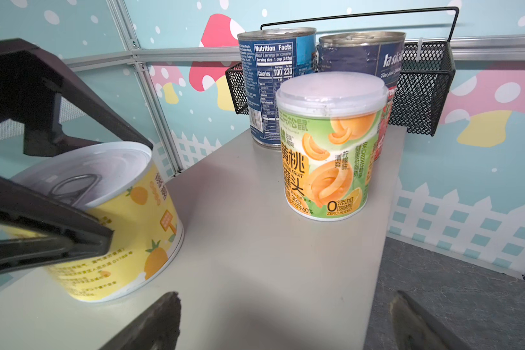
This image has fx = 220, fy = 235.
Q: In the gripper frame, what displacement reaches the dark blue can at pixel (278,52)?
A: Left 0.003 m / up 0.100 m / forward 0.176 m.
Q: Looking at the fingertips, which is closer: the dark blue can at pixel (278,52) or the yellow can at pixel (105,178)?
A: The yellow can.
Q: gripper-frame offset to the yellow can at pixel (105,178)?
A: Left 0.098 m / up 0.036 m / forward 0.047 m.
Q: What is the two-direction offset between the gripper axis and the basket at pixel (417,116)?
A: Right 0.193 m / up 0.029 m.
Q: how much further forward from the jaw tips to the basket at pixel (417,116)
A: 0.251 m.
